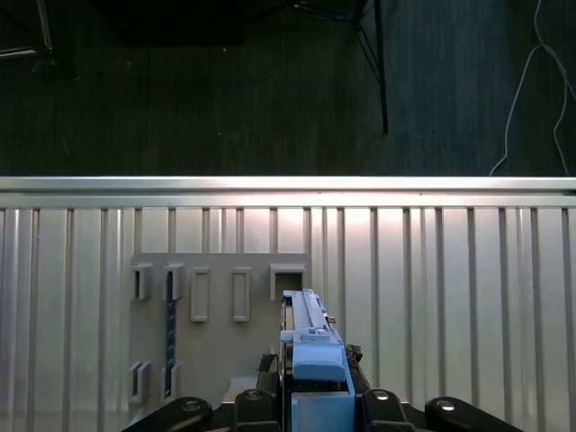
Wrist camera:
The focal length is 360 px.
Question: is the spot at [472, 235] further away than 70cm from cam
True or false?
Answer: False

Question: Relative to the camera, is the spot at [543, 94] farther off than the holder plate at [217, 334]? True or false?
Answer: True

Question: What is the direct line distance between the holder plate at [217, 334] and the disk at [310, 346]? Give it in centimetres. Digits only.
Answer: 29.9

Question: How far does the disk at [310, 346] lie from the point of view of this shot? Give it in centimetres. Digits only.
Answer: 12.8

